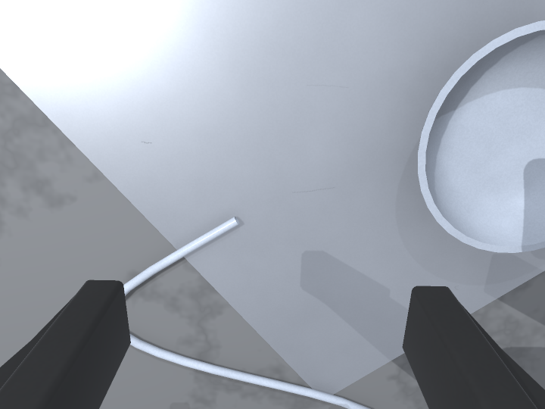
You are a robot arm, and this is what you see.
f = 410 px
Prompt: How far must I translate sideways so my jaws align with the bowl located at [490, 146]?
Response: Right by 93 millimeters

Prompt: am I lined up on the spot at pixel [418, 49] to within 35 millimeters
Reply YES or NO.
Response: NO

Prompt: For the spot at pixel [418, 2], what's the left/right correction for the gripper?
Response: Right by 56 millimeters

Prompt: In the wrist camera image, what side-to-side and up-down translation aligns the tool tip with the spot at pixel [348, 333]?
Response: Right by 40 millimeters and down by 76 millimeters

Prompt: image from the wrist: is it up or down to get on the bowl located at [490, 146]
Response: Up

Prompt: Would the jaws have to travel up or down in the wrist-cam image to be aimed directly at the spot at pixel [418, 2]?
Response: Up

